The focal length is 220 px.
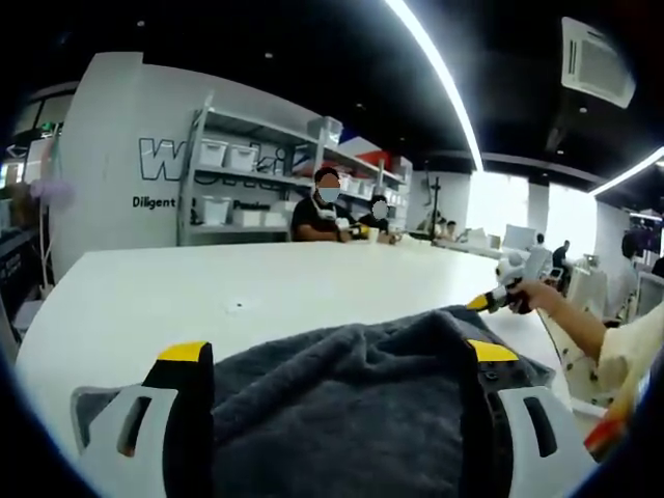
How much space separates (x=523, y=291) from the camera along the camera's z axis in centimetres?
35.4

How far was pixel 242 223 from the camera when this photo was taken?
7.075 feet

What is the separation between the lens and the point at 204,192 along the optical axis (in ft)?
7.192

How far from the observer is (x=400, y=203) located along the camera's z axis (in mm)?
4930

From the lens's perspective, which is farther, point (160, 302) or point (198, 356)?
point (160, 302)

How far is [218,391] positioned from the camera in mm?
162

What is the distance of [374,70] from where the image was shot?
210.8 centimetres

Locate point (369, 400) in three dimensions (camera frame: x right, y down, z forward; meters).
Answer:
(0.035, 0.159, 0.187)

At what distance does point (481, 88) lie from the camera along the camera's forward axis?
78.25 inches

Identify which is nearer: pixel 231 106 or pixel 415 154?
pixel 231 106

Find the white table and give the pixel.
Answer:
(135, 301)

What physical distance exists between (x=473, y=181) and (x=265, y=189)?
5.654 m

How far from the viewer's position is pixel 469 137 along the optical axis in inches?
117.64

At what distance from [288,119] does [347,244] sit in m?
2.514

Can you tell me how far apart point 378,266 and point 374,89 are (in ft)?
9.903

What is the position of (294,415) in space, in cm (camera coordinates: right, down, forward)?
(-3.9, 15.4, 15.8)

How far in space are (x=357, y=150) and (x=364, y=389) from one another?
4.580m

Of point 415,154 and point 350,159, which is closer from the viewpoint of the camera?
point 350,159
